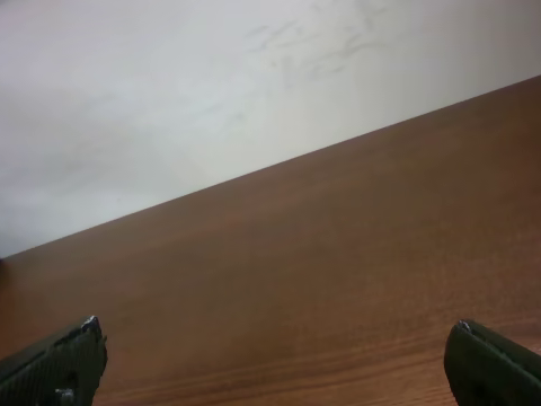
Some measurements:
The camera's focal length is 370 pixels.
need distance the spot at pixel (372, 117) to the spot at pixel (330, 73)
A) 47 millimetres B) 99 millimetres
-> B) 99 millimetres
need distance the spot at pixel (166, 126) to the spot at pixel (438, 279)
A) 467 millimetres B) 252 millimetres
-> A) 467 millimetres
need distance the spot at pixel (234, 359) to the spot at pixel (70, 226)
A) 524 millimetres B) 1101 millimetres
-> A) 524 millimetres
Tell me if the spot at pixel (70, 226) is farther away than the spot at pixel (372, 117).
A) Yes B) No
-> A) Yes
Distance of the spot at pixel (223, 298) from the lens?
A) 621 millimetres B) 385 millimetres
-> B) 385 millimetres
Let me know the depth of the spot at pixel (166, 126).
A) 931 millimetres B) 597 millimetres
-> B) 597 millimetres
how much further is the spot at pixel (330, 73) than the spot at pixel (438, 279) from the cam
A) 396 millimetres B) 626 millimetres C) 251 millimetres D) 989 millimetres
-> C) 251 millimetres
